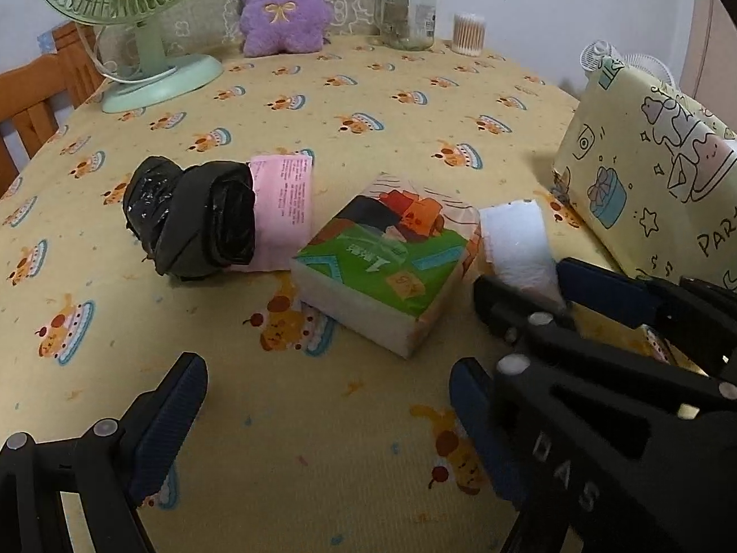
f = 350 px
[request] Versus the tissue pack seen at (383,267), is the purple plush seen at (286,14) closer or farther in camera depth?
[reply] Farther.
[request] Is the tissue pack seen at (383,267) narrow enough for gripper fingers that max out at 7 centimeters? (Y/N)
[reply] Y.
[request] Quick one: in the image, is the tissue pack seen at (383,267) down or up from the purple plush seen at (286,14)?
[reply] Down.
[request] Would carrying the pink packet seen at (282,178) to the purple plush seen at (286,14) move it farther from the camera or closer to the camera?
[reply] Farther.
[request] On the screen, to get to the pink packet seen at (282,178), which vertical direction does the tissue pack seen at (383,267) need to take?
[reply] Up.
